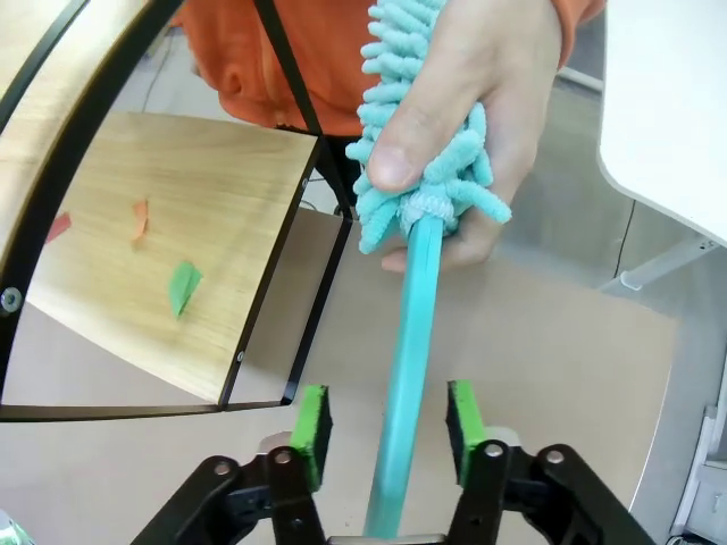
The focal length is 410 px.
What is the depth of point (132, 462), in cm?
40.4
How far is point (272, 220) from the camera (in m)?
0.273
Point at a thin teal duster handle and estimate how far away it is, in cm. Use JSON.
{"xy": [427, 232], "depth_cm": 15.4}
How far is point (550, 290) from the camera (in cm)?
39.9
